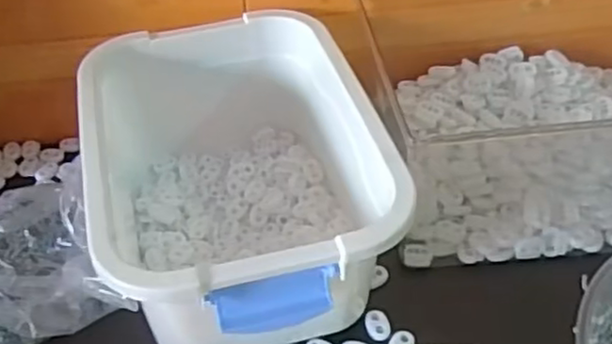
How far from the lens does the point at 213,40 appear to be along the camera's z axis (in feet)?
1.749

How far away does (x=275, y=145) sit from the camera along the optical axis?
0.593m

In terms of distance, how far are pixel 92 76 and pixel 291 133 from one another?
0.191 metres

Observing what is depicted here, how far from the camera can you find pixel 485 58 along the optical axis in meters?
0.592

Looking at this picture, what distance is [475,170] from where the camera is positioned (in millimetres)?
535

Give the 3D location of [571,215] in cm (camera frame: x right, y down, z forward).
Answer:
(19.7, 3.2, 51.7)

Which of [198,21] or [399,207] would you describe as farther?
[198,21]

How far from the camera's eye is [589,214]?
524 millimetres

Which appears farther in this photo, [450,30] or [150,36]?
[450,30]

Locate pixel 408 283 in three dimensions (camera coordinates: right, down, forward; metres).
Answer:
(0.075, 0.082, 0.507)

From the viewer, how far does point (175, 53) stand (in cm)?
52.7

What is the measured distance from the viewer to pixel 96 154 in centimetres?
42.3

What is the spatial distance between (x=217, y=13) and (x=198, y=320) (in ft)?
0.850

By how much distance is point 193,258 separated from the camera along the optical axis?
1.570 ft

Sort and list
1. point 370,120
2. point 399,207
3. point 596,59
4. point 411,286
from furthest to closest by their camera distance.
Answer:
point 596,59
point 411,286
point 370,120
point 399,207

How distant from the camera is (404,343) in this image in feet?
1.499

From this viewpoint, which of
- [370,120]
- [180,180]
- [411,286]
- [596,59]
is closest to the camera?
[370,120]

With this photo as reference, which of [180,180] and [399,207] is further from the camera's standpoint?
[180,180]

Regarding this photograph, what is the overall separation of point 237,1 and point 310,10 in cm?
6.0

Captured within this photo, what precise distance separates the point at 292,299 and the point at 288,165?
0.591ft

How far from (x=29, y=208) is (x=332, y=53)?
0.250 m

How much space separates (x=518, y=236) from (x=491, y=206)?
3.0 cm

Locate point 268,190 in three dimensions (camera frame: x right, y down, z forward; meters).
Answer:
(-0.031, 0.015, 0.545)
